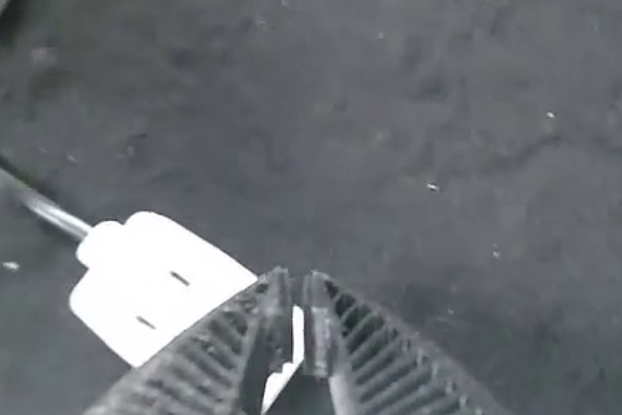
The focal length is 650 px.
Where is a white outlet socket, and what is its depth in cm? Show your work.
Location: (146, 284)
Endpoints: (96, 332), (193, 235)
Span in pixels = √((193 - 96)² + (332 - 235)²) = 137 px
True span ≈ 3.1 cm
Distance from the camera = focal length · true span / span in pixels = 650 · 3.1 / 137 = 14.7 cm
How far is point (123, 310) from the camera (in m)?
0.152
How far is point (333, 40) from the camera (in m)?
0.167
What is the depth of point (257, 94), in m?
0.166
